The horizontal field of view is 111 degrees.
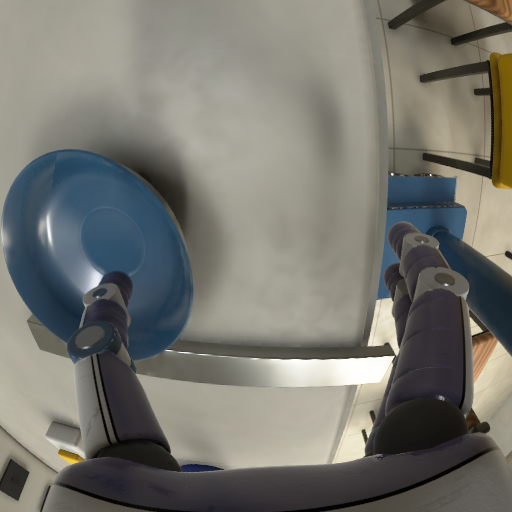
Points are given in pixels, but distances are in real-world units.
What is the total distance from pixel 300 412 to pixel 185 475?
353 mm

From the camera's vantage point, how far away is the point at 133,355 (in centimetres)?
19.2

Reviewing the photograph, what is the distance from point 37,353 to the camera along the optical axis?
0.281m

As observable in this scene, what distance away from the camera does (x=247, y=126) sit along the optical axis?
0.174m

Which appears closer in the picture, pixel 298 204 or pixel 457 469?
pixel 457 469

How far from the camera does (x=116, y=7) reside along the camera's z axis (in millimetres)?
122

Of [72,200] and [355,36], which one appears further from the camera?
[72,200]

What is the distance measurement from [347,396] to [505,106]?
32.89 inches

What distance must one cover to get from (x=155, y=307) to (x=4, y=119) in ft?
0.813

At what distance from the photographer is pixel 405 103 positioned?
2.868 feet

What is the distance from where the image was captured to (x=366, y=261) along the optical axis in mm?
224

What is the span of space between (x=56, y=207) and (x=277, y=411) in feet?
1.155

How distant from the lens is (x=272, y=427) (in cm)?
34.1

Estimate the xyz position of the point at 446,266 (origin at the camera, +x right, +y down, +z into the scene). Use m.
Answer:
(0.066, 0.004, 0.075)

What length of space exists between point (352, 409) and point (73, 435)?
199.7 cm

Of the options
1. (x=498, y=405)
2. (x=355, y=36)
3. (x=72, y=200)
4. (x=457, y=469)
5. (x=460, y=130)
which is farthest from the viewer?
(x=498, y=405)

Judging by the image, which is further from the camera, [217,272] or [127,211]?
[217,272]

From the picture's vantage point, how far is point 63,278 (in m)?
0.203

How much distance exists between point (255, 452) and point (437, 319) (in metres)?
0.477

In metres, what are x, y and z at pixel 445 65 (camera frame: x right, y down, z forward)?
(0.872, -0.877, 0.771)

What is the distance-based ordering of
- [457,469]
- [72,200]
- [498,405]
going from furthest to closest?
[498,405] → [72,200] → [457,469]

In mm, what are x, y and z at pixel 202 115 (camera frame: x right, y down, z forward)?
(-38, -101, 170)

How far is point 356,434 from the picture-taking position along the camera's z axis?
6.532ft
